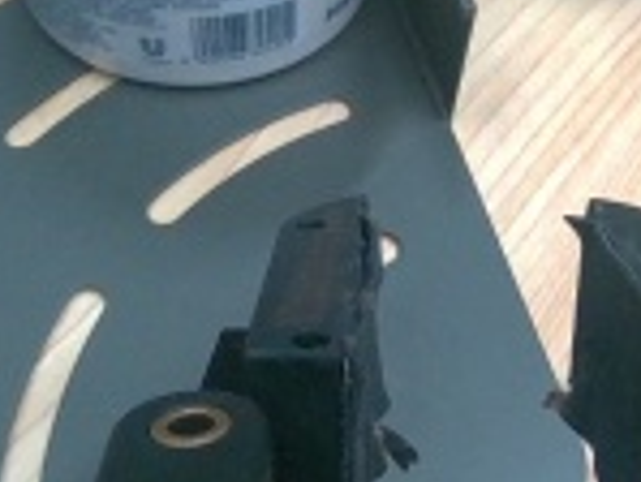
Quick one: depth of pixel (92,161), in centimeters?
approximately 22 cm

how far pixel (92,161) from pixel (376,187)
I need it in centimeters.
approximately 7 cm

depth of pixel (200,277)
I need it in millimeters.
approximately 207 mm

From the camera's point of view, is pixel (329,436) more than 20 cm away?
no

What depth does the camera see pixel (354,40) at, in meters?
approximately 0.24 m

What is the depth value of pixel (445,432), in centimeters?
approximately 19 cm

